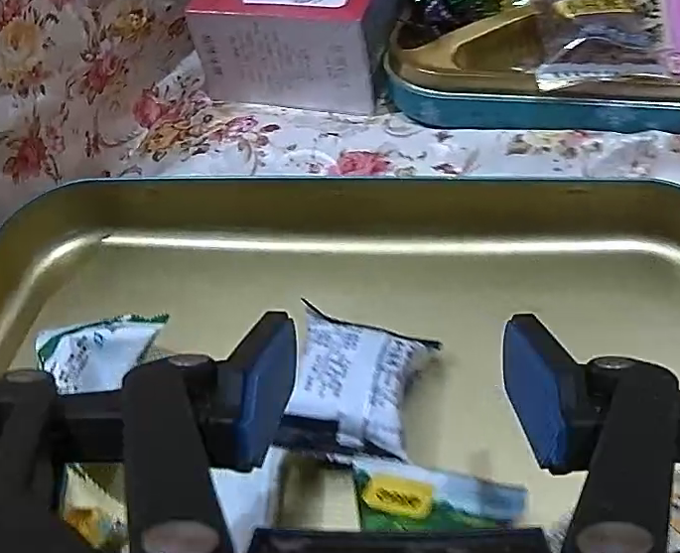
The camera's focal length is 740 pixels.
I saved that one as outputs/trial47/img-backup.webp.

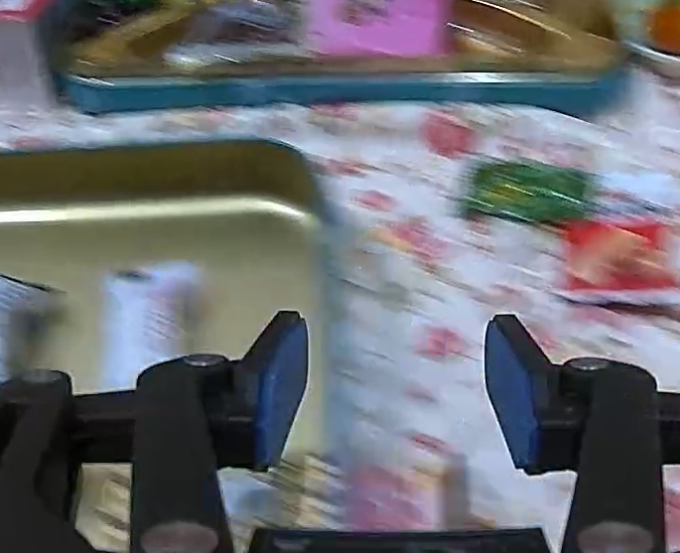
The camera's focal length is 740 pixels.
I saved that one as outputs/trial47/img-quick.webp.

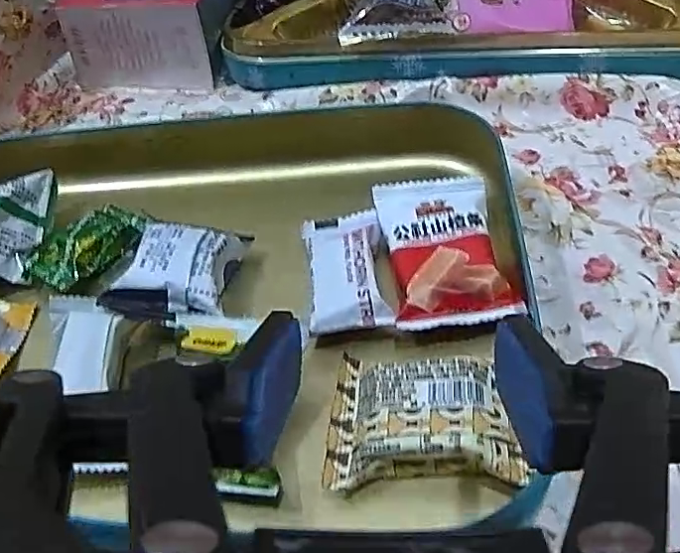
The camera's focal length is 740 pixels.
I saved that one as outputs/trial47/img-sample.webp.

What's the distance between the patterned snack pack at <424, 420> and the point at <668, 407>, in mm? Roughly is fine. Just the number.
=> 152
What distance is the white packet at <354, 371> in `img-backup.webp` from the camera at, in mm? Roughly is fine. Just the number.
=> 238
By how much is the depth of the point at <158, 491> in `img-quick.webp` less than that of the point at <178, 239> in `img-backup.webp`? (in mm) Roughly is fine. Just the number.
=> 261
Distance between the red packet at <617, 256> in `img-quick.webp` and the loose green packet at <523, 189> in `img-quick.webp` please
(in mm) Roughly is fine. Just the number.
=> 54
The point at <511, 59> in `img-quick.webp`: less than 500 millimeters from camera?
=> Yes
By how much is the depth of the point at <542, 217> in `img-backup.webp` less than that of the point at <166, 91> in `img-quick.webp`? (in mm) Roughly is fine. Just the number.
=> 67
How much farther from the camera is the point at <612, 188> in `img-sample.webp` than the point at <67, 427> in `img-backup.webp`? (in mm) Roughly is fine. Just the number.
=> 230
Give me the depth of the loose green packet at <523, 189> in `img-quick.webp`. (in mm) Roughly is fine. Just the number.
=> 297
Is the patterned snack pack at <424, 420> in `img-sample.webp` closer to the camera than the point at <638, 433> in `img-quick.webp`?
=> No
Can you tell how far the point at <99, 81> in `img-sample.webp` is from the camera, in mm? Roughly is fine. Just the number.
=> 447
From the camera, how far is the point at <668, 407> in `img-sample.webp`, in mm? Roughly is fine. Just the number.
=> 81
